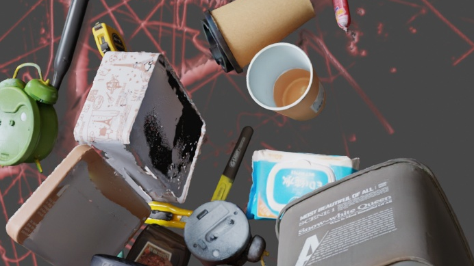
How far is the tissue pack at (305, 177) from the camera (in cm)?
77.8
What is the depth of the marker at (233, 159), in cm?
84.0
